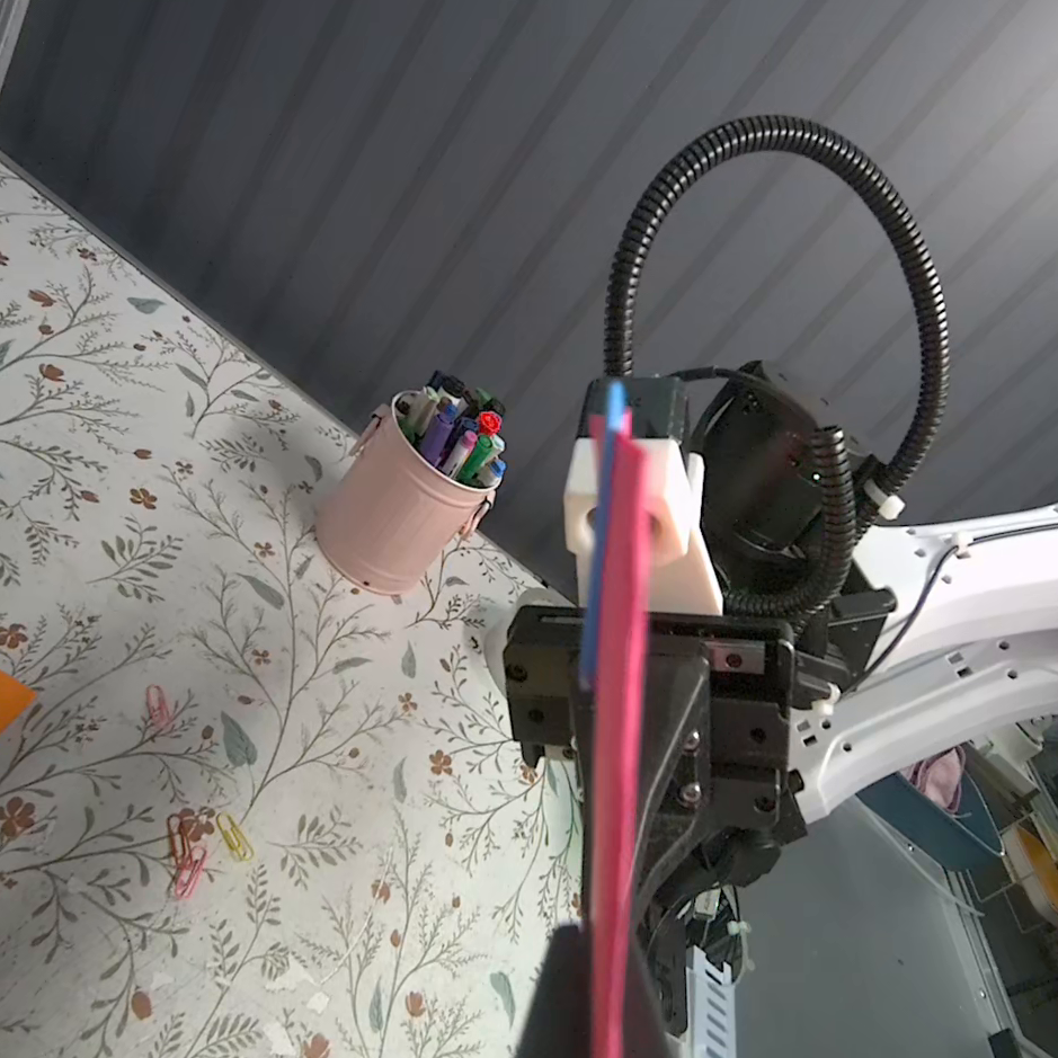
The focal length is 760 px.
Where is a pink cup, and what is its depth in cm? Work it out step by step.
Pixel: (388, 519)
Opposite edges: (349, 457), (437, 554)
Apparent span = √((437 - 349)² + (554 - 457)²) = 131 px
Actual span ≈ 9.0 cm
Depth = focal length · actual span / apparent span = 760 · 9.0 / 131 = 52.2 cm
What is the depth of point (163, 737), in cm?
39.6
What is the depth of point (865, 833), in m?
0.861
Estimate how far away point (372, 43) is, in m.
0.611
